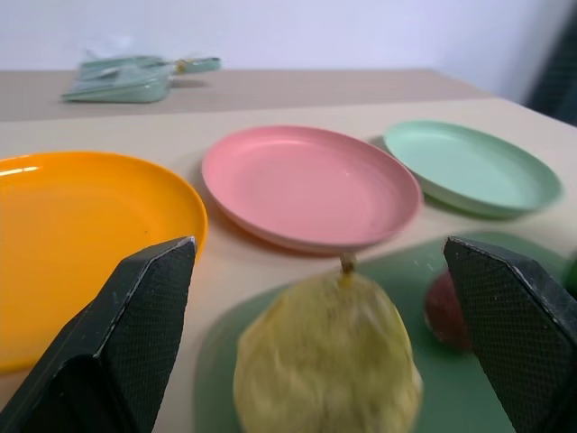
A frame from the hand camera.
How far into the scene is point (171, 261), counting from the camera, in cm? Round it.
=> 8 centimeters
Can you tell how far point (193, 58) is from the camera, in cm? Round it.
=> 54 centimeters
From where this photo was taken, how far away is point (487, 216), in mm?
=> 340 millimeters
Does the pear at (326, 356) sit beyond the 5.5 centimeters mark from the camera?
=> yes
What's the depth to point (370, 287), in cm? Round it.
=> 12 centimeters
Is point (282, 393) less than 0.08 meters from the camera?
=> no
